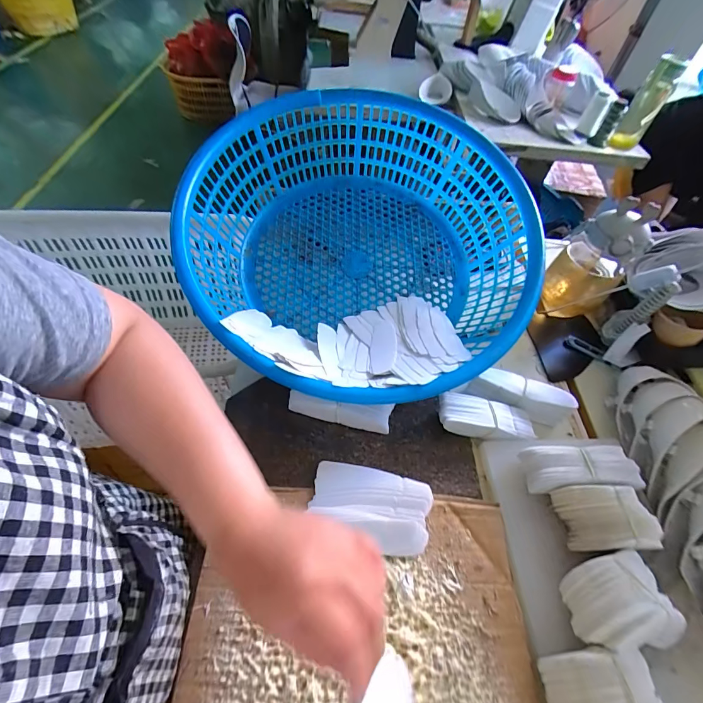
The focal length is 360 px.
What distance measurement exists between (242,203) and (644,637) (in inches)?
29.77

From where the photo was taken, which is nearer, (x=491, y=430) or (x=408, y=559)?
(x=408, y=559)

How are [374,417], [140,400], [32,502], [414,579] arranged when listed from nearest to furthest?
[32,502]
[140,400]
[414,579]
[374,417]

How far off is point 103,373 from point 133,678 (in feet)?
0.758

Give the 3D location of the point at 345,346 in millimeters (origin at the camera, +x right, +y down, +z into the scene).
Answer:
(-9, -7, 549)

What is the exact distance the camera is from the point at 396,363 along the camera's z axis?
19.54 inches

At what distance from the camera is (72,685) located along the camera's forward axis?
0.188 meters

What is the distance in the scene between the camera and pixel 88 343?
0.262 meters

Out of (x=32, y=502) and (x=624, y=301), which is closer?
(x=32, y=502)

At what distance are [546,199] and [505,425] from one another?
1.376 metres

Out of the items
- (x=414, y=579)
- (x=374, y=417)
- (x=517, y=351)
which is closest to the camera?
(x=414, y=579)

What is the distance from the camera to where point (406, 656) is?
0.358 metres

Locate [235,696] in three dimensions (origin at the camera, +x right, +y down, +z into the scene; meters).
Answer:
(-0.107, 0.316, 0.335)

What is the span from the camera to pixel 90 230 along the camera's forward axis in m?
0.897

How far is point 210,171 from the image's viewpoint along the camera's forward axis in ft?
1.837

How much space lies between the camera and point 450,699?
343 millimetres

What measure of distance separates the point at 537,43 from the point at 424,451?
7.195 ft

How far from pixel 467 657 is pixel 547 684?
0.072 m

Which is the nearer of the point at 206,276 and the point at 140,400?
the point at 140,400

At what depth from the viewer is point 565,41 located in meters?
1.445

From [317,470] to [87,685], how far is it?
28.1cm

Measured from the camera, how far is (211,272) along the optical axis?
52.6 cm

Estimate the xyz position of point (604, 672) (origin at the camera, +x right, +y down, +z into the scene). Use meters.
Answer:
(0.225, 0.286, 0.325)
